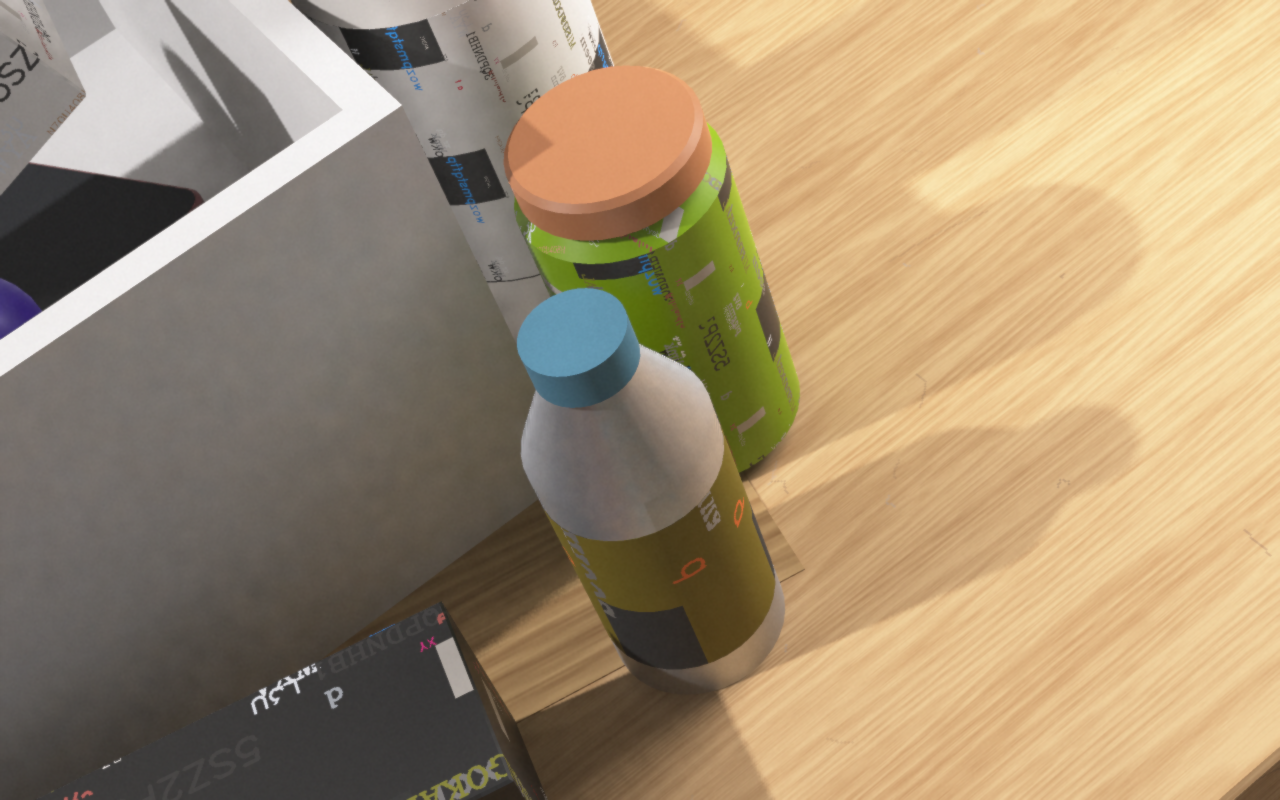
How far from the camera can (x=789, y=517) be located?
641 millimetres

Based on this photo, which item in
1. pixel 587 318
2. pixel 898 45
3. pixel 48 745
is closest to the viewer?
pixel 587 318

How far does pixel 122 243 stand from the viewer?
796 mm

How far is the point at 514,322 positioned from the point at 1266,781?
29.4 centimetres

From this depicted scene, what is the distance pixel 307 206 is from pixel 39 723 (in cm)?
18.0

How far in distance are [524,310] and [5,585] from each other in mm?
208

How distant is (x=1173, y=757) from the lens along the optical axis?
556 millimetres

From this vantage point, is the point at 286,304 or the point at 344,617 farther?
the point at 344,617

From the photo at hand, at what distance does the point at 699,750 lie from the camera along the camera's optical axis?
597mm

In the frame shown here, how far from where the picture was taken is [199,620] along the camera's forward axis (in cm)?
61.3

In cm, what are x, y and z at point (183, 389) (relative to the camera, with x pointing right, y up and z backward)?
(-12.7, 0.3, -56.0)

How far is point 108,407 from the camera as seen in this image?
548mm

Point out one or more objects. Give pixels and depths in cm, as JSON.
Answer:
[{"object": "jar", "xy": [656, 237], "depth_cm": 56.9}]

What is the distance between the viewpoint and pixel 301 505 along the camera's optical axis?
0.611 metres

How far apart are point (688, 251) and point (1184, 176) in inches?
8.21

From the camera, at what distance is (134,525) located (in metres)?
0.577

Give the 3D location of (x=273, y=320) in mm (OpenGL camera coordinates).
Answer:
(-103, 22, -565)

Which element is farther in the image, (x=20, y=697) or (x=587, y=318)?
(x=20, y=697)
